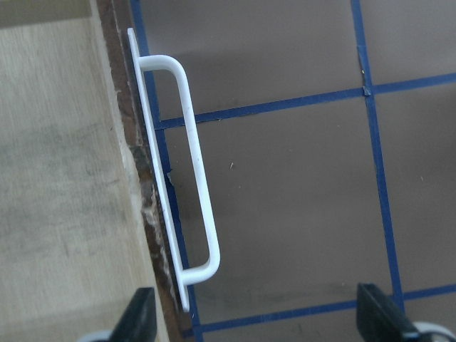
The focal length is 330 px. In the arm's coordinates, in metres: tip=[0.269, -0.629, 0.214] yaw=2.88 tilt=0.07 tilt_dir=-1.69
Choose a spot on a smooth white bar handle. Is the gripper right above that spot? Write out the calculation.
Smooth white bar handle: pixel (195, 274)
Spot straight below the gripper: (242, 217)
Error right in the picture ≈ -0.039 m
Error up in the picture ≈ -0.021 m
Picture right, in the arm's axes = (cos(yaw), sin(yaw)) = (cos(2.88), sin(2.88)) = (-0.966, 0.259)
Picture up, in the arm's axes = (-sin(yaw), cos(yaw)) = (-0.259, -0.966)
Move = error right × picture right + error up × picture up = -0.039 × (-0.966, 0.259) + (-0.021) × (-0.259, -0.966) = (0.043, 0.010) m
Goal = tip + move = (0.269, -0.629) + (0.043, 0.010) = (0.312, -0.619) m
Length of the move = √(0.043² + 0.010²) = 0.044 m
Lined up (within 0.02 m)? 0.044 ≥ 0.02, so no
